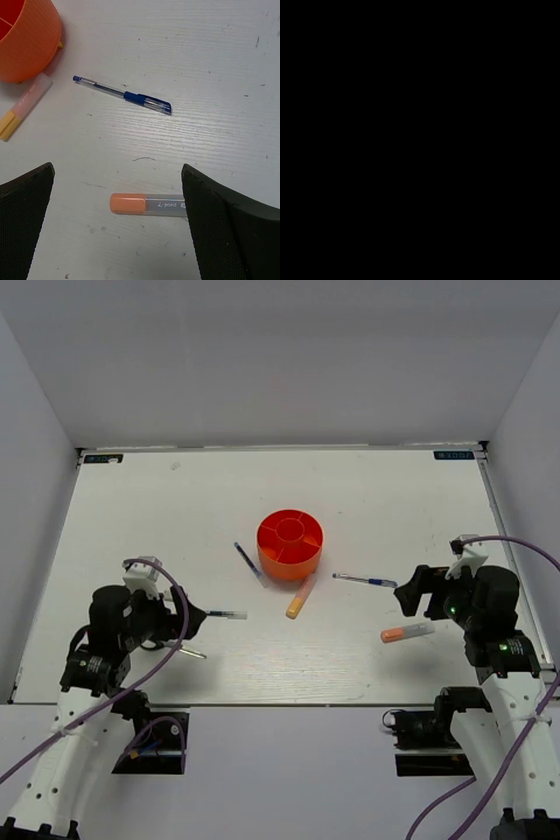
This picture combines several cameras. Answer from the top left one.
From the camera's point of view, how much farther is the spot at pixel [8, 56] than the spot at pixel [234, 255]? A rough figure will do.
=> 19 cm
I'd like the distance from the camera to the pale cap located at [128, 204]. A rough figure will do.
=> 26 cm
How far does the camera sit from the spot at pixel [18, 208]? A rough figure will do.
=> 10 cm
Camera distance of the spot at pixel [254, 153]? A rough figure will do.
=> 26 cm
